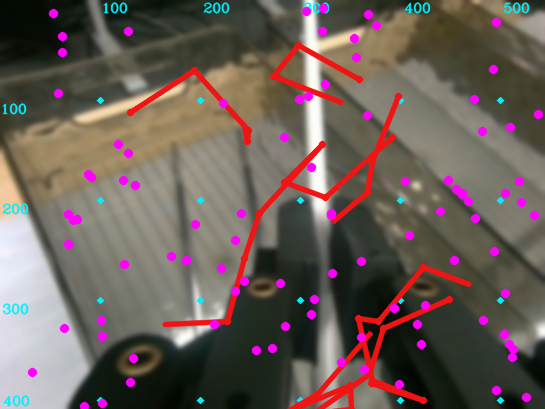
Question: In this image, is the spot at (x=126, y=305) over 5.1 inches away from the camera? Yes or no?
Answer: yes

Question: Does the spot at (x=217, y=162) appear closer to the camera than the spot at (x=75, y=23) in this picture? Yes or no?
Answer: yes

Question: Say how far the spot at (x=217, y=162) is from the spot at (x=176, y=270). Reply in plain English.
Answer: About 3.5 inches, straight-line.

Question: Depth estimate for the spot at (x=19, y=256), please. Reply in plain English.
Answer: It's about 9.0 inches away.

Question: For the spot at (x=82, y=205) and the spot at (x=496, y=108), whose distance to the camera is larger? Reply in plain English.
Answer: The spot at (x=496, y=108), by depth.

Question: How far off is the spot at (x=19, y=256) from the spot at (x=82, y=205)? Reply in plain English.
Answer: 1.9 inches or so.

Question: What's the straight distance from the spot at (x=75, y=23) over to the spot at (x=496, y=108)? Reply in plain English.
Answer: Estimated: 63.1 inches.

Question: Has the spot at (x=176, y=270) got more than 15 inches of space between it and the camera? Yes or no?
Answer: no

